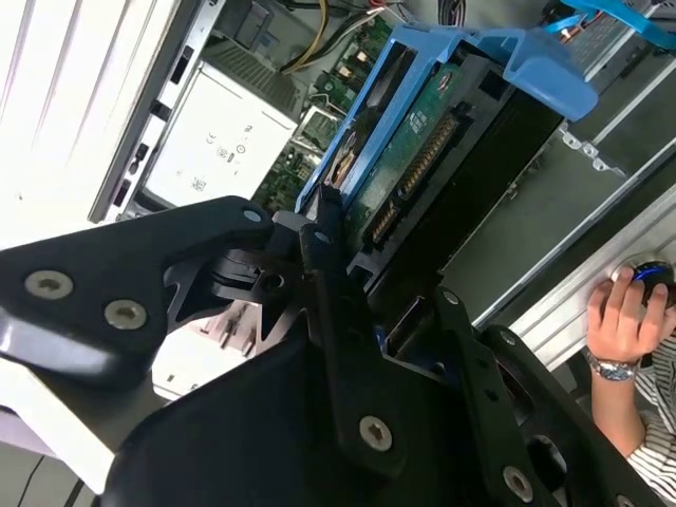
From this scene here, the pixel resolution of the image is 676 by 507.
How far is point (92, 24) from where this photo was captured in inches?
16.32

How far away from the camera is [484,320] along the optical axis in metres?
0.388

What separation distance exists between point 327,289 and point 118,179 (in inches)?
11.26

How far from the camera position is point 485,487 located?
0.066m

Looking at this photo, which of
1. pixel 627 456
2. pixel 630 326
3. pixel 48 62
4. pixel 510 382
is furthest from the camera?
pixel 627 456

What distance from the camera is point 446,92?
11.8 centimetres

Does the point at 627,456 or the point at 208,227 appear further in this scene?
the point at 627,456

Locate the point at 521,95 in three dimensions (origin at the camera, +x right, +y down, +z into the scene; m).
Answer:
(0.046, -0.039, 0.104)

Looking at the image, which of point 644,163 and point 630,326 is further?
point 630,326

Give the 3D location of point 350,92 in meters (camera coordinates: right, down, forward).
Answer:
(0.014, -0.164, 0.430)

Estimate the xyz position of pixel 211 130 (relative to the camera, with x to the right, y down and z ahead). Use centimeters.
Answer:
(-9.2, -9.0, 31.0)

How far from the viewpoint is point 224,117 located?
1.000 feet

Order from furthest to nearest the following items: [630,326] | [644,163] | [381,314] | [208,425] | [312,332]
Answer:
1. [630,326]
2. [644,163]
3. [381,314]
4. [312,332]
5. [208,425]

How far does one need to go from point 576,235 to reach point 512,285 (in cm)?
6.7

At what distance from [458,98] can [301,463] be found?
9.4 cm

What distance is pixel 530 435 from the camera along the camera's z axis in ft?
0.319

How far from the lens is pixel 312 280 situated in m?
0.095

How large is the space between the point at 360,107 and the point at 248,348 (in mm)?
472

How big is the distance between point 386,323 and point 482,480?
0.069 metres

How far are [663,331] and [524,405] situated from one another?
599 mm

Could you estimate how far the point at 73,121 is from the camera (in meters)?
0.464

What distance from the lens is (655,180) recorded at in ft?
1.031

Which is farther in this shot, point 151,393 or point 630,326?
point 630,326
